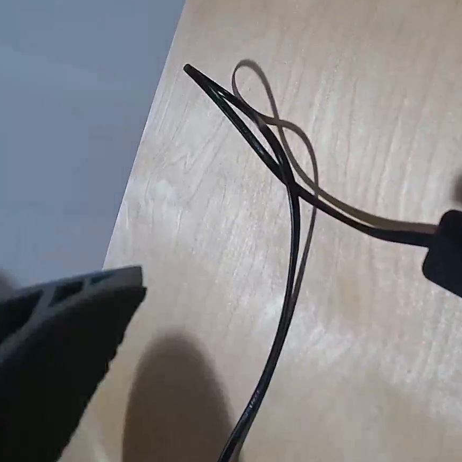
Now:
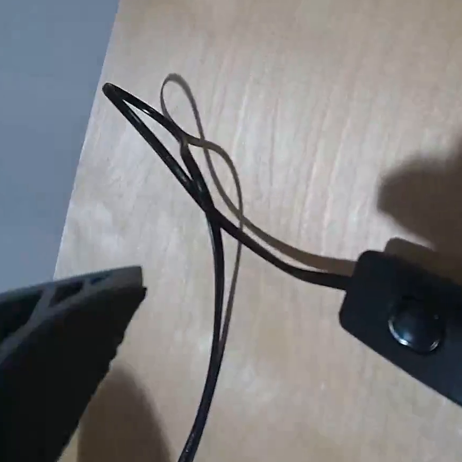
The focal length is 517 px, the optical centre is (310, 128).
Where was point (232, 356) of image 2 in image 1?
[303, 317]
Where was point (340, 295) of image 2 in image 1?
[421, 252]
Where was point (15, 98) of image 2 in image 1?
[59, 86]
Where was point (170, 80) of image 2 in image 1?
[243, 65]
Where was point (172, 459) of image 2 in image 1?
[232, 419]
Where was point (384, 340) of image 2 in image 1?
out of view
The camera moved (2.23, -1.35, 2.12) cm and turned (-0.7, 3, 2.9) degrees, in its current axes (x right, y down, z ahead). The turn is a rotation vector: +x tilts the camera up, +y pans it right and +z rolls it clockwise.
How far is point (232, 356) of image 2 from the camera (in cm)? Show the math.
Match in image 1: (303, 317)
Lens distortion: too large to triangulate
Depth by eye ≈ 22.5 cm
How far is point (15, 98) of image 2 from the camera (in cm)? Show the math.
Match in image 1: (59, 86)
Lens distortion: too large to triangulate
Depth by eye ≈ 140.2 cm
